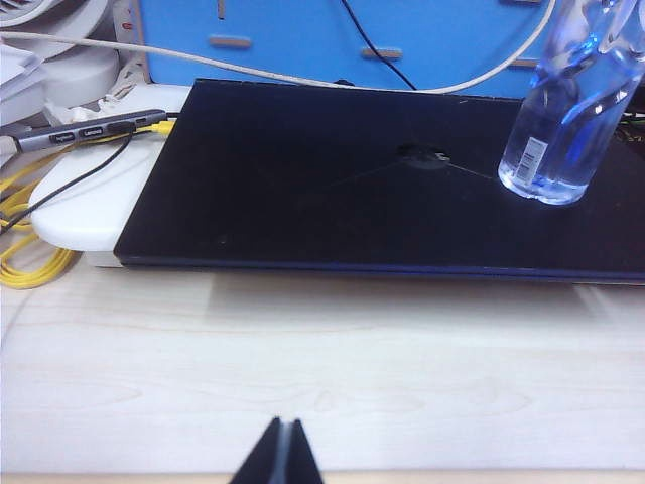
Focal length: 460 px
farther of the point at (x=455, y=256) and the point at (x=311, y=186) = point at (x=311, y=186)
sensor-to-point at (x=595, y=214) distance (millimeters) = 284
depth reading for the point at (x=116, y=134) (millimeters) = 355
